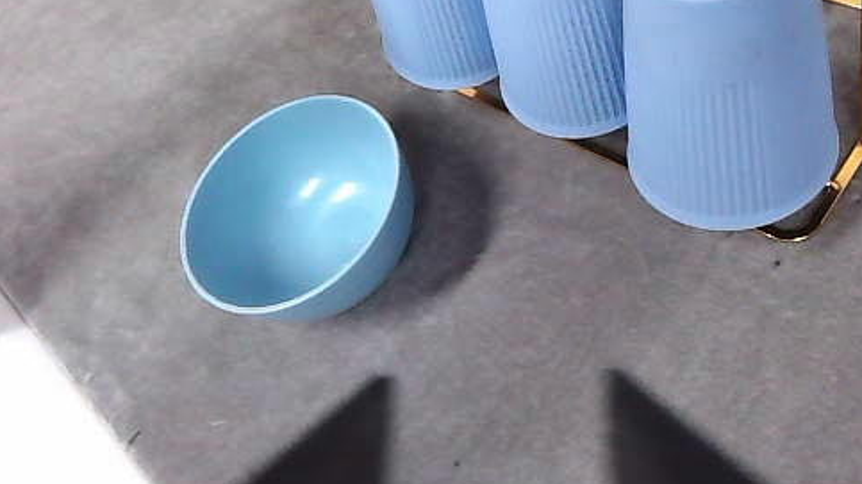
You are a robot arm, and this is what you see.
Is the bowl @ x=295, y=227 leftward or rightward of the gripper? left
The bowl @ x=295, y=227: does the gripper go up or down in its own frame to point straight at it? down
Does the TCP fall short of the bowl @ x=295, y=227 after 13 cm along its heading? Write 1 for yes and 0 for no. 1
